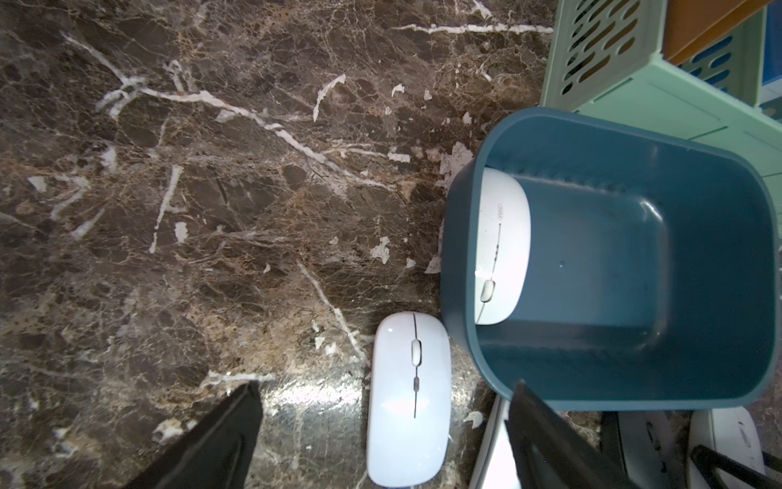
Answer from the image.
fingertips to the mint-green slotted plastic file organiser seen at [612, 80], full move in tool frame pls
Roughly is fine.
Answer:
Right by 0.15 m / up by 0.10 m / forward by 0.14 m
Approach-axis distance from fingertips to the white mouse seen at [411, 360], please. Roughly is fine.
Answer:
Around 0.07 m
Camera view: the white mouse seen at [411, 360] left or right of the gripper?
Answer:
Right
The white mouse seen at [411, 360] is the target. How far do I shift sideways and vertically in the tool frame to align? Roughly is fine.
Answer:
Right by 0.02 m / down by 0.06 m
